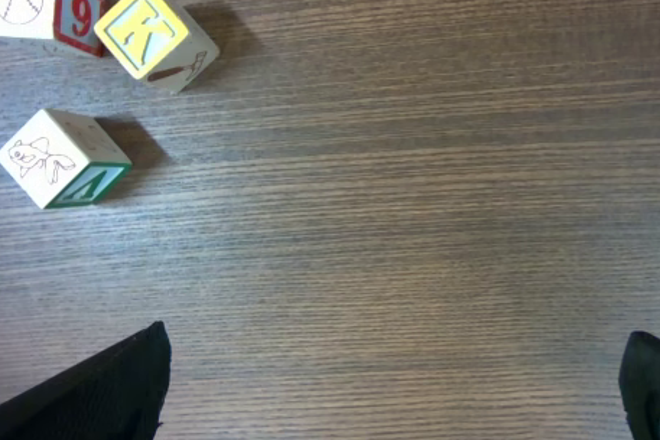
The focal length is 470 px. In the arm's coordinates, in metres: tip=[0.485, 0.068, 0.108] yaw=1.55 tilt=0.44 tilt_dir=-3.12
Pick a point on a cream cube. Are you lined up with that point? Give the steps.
Cream cube: at (42, 7)
Spot straight below the gripper: (401, 262)
Error right in the picture ≈ -0.147 m
Error up in the picture ≈ 0.107 m
Picture right, in the arm's axes = (cos(yaw), sin(yaw)) = (cos(1.55), sin(1.55)) = (0.021, 1.000)
Picture up, in the arm's axes = (-sin(yaw), cos(yaw)) = (-1.000, 0.021)
Move = error right × picture right + error up × picture up = -0.147 × (0.021, 1.000) + 0.107 × (-1.000, 0.021) = (-0.110, -0.145) m
Goal = tip + move = (0.485, 0.068) + (-0.110, -0.145) = (0.375, -0.077) m
Length of the move = √((-0.110)² + (-0.145)²) = 0.182 m
Lined up (within 0.02 m)? 0.182 ≥ 0.02, so no
